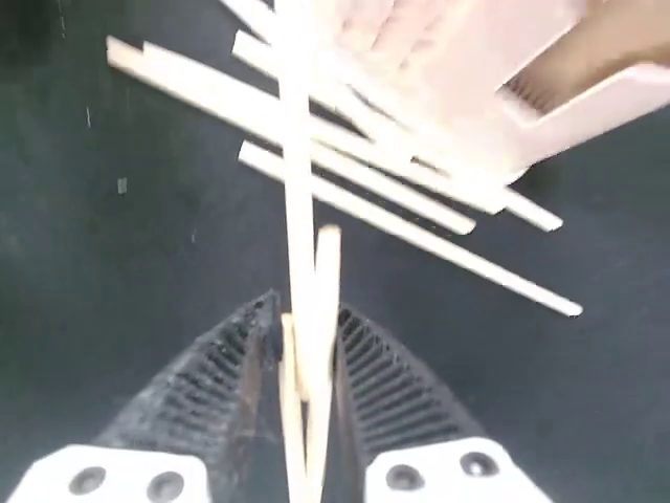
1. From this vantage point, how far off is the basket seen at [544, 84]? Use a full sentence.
The range from the camera to the basket seen at [544, 84] is 19 cm.
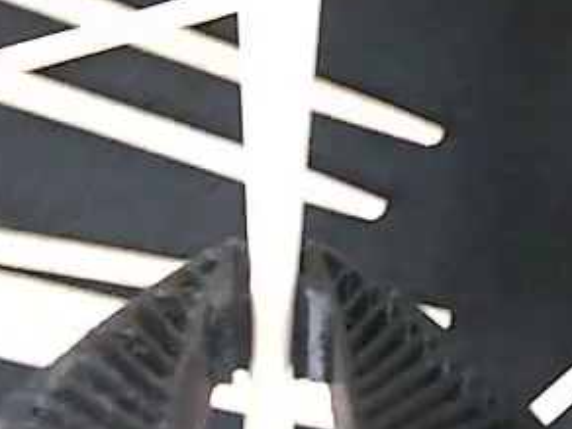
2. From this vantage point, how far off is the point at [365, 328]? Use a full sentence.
The range from the camera to the point at [365, 328] is 12 cm.
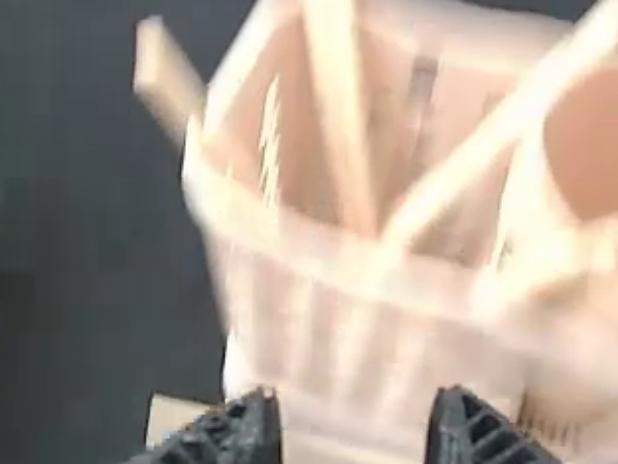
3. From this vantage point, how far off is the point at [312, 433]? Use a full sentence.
The range from the camera to the point at [312, 433] is 33 cm.
